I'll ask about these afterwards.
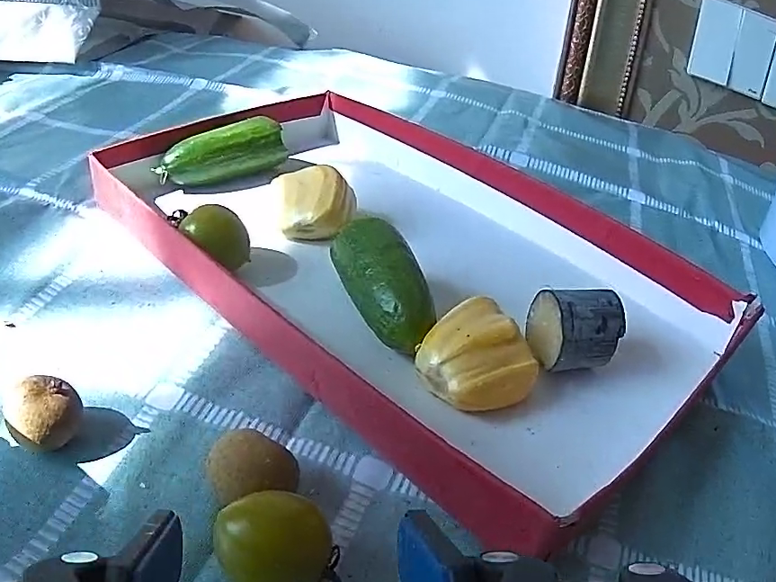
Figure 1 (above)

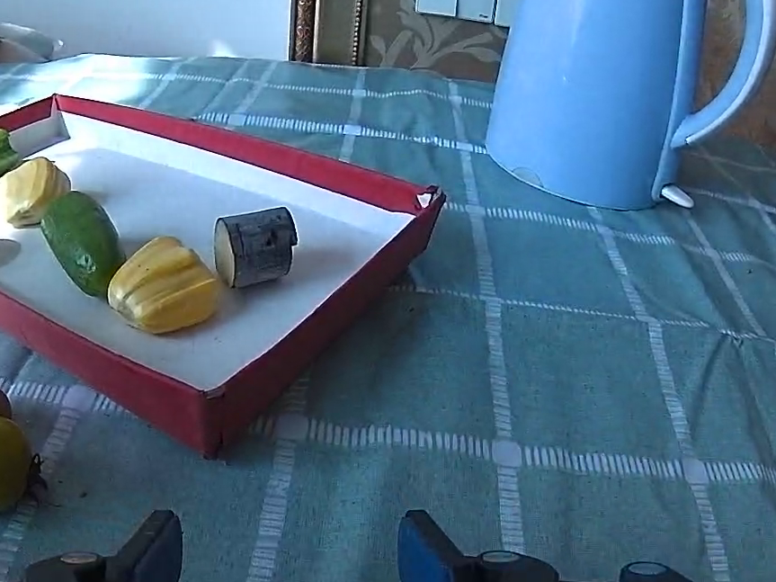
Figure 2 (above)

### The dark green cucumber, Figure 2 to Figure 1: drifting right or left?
Right

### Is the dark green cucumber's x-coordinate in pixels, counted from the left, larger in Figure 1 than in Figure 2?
Yes

